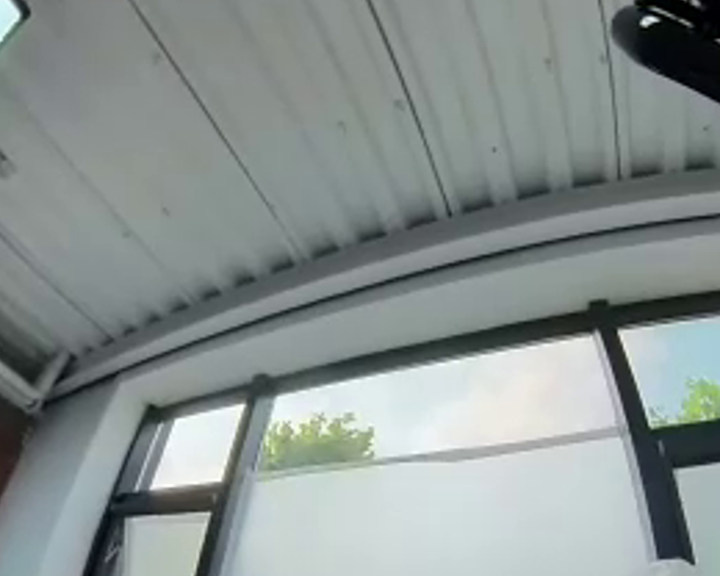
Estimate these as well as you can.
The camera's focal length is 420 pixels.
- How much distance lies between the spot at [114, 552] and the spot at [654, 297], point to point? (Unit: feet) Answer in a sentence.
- It comes to 9.3 ft.
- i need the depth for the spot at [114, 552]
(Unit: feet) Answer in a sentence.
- It's about 5.6 ft away.
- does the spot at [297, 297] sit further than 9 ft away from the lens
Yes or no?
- No
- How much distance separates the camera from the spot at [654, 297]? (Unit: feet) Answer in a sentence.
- I'd say 5.0 ft.
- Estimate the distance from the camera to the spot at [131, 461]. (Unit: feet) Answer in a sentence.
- It's 6.9 ft away.
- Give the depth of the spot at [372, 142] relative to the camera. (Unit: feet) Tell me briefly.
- About 5.4 ft from the camera.
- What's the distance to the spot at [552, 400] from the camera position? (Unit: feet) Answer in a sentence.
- It's about 4.6 ft away.
